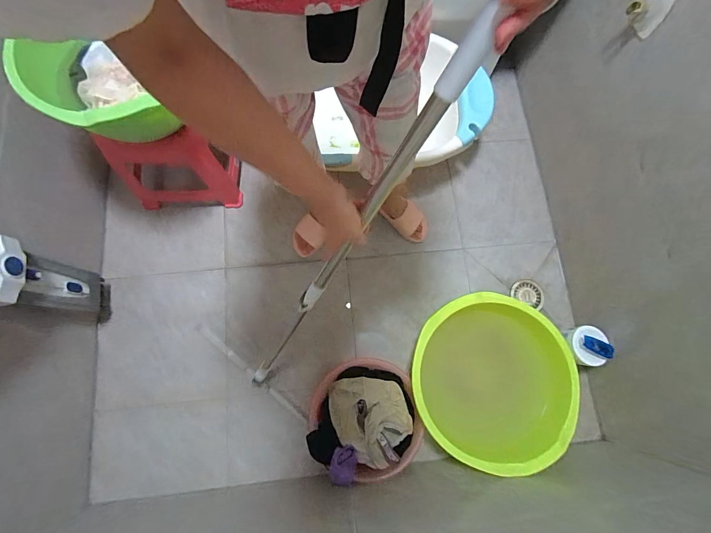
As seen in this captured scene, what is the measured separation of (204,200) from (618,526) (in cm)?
148.9

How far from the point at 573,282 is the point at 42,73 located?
59.60 inches

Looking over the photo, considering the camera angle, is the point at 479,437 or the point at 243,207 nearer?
the point at 479,437

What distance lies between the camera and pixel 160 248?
3.616ft

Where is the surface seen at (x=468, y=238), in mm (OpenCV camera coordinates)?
(384, -95, 1149)

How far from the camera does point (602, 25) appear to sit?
35.01 inches

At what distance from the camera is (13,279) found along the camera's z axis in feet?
2.311

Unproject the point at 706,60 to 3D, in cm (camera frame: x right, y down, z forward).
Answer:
(69.1, -40.7, 66.6)

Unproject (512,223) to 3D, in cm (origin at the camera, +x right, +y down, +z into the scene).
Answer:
(53.9, -14.9, 116.0)

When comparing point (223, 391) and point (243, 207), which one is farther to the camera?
point (243, 207)

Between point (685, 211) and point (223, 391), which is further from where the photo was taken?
point (223, 391)

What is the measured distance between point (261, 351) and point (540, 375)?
81.0 centimetres

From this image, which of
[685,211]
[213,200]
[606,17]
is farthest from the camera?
[213,200]

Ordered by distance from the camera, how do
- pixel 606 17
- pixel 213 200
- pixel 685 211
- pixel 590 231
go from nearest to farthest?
1. pixel 685 211
2. pixel 606 17
3. pixel 590 231
4. pixel 213 200

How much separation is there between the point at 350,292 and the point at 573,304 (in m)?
0.724

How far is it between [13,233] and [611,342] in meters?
1.582

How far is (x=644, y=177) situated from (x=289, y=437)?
1158mm

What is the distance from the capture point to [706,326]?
71.3cm

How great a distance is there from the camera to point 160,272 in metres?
1.080

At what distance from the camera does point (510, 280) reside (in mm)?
1137

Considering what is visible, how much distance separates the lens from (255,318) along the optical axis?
1060 millimetres

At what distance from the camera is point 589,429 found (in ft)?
3.423

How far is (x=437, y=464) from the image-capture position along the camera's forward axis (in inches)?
37.97
